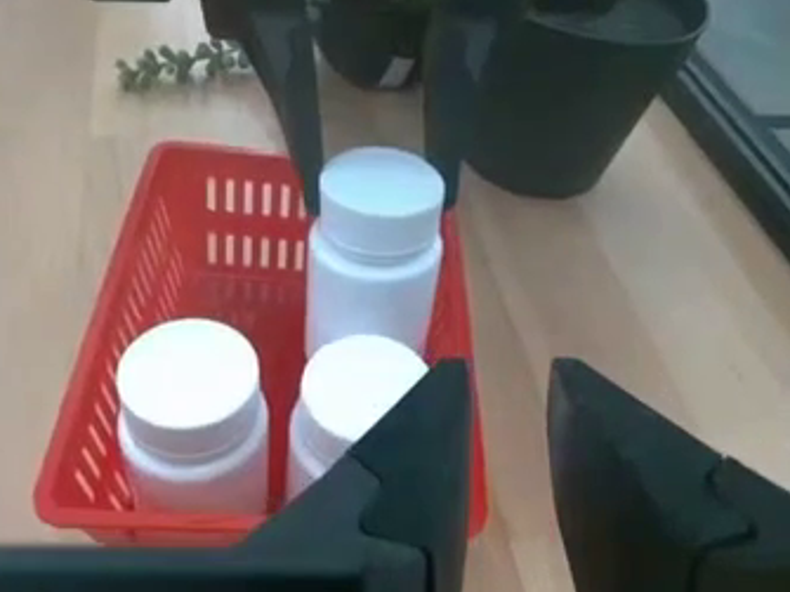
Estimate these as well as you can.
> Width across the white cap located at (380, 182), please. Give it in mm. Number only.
33
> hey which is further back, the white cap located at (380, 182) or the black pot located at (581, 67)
black pot
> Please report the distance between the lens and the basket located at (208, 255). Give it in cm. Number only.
31
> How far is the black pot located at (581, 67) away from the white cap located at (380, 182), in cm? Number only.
15
